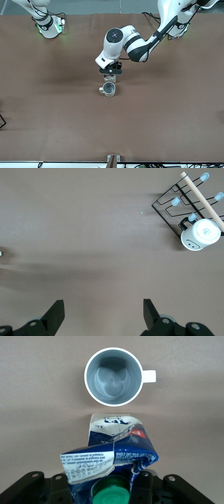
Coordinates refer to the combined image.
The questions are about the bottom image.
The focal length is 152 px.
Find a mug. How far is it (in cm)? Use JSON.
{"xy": [113, 377], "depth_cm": 29.6}
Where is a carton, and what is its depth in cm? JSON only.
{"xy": [113, 449], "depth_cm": 11.1}
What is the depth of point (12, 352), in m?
0.273
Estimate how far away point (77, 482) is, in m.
0.108
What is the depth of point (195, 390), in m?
0.321
